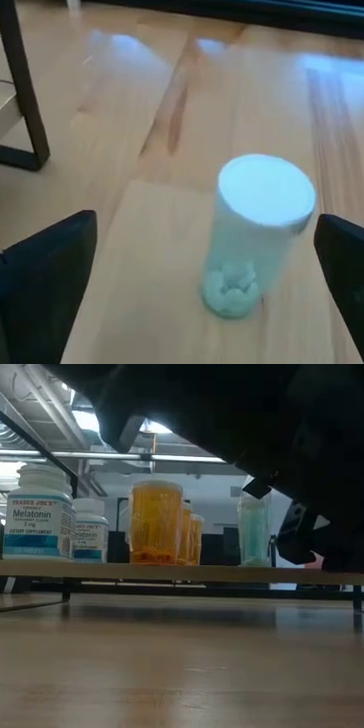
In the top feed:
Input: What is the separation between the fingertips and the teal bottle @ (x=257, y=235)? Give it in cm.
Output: roughly 1.9 cm
